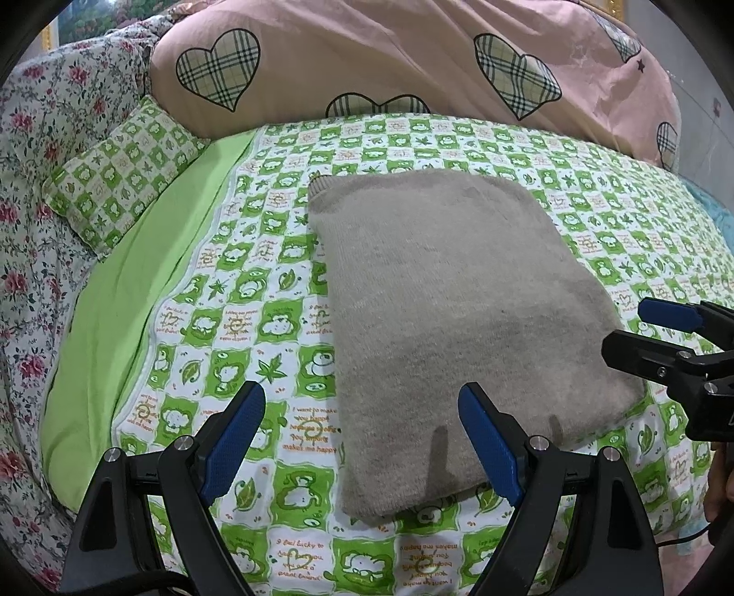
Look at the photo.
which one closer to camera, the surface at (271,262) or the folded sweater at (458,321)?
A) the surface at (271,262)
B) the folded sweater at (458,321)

B

